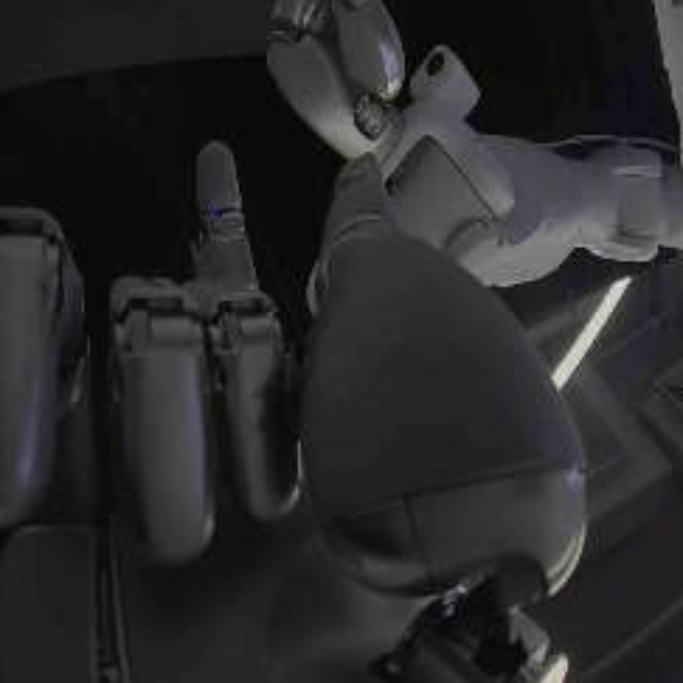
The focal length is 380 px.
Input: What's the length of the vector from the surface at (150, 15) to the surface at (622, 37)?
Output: 166.0 centimetres or so.
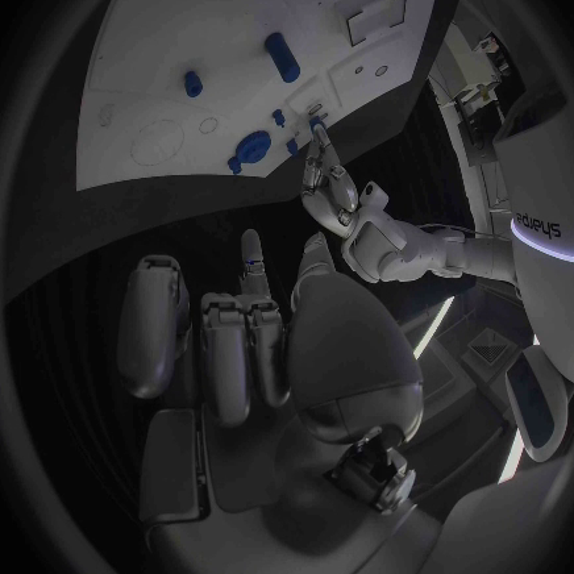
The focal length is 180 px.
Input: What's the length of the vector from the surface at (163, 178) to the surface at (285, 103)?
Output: 19.3 centimetres or so.
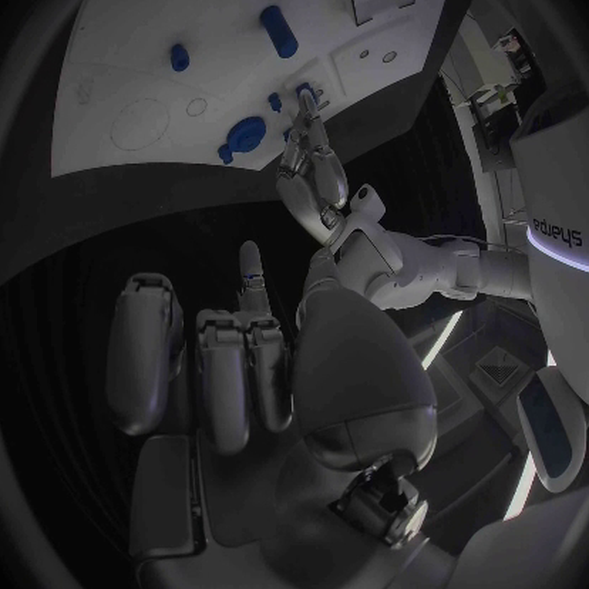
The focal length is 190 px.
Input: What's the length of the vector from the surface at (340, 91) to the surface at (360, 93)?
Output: 5.1 centimetres or so.
